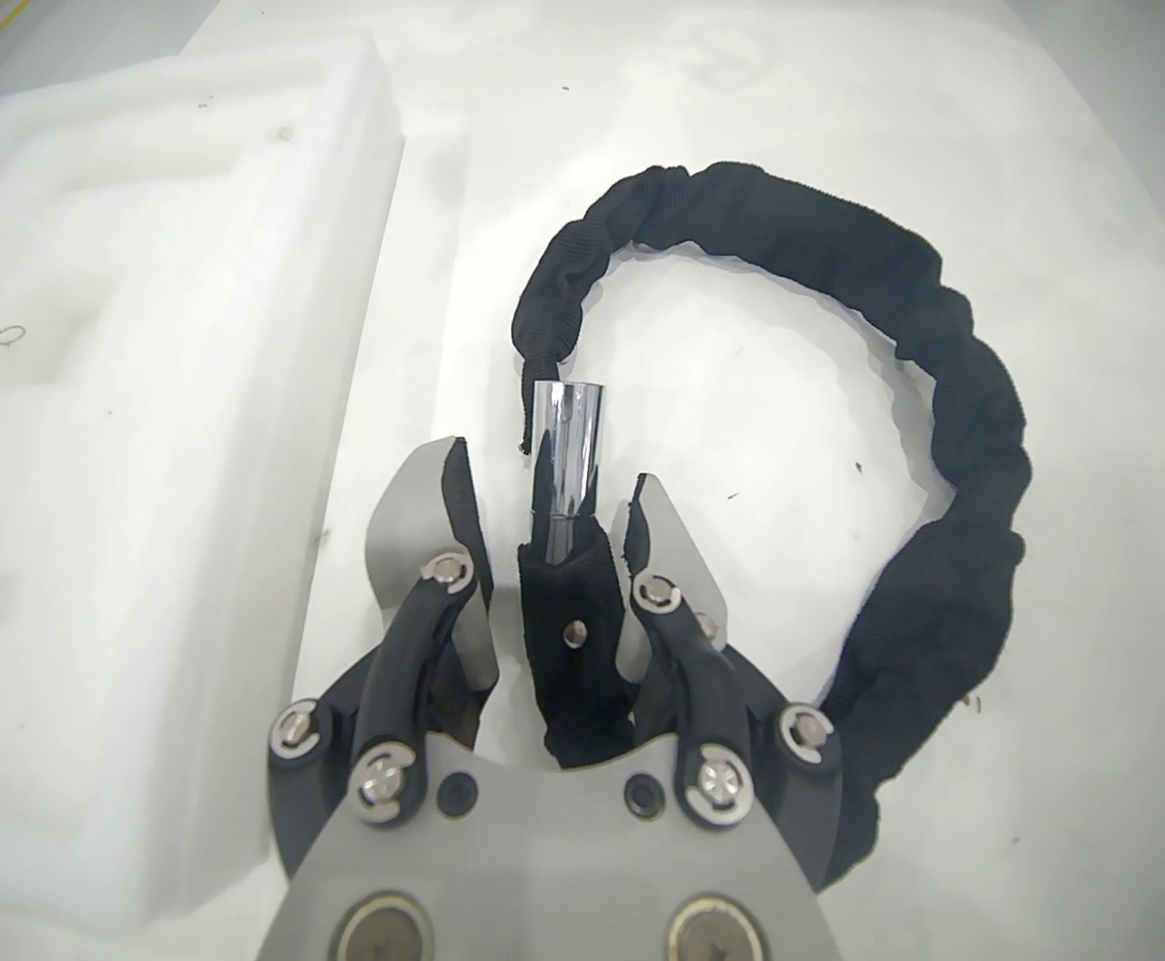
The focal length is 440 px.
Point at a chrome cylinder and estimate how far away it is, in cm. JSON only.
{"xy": [568, 411], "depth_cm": 11.4}
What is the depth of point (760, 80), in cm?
21.7
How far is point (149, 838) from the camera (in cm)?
8.0
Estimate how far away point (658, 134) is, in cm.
20.1
